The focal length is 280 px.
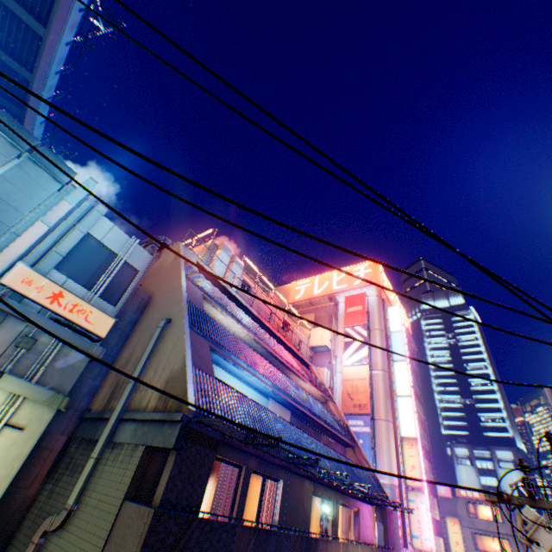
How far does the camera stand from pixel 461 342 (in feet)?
241

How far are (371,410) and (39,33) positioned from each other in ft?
118

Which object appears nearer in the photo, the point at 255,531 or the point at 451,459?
the point at 255,531

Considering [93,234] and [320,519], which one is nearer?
[93,234]

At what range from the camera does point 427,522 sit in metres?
19.8

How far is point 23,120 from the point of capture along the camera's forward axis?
68.1 feet

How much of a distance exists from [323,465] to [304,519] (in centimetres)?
228

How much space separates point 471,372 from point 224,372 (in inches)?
3054

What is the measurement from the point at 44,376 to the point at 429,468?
38.0 m

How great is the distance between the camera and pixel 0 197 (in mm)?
6969

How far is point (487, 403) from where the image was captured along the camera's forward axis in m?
62.7

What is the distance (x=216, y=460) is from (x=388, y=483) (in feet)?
60.5

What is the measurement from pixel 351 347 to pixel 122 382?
2370 cm

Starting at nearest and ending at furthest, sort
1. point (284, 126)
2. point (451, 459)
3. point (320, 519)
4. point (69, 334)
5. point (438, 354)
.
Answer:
point (284, 126) → point (69, 334) → point (320, 519) → point (451, 459) → point (438, 354)

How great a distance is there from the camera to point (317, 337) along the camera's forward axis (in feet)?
97.9

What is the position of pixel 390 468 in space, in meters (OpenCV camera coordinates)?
(8.99, 15.16, 21.70)

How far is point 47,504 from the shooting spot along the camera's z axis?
7828mm

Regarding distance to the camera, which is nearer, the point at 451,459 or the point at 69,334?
the point at 69,334

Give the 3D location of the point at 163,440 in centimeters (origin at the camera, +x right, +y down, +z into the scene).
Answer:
(-280, 409, 686)

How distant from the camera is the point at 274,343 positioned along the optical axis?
1927 cm

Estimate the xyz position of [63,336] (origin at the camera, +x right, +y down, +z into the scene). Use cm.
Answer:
(-570, 163, 740)

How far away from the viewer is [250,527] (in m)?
7.80

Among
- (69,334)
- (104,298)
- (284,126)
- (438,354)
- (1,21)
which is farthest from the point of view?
(438,354)
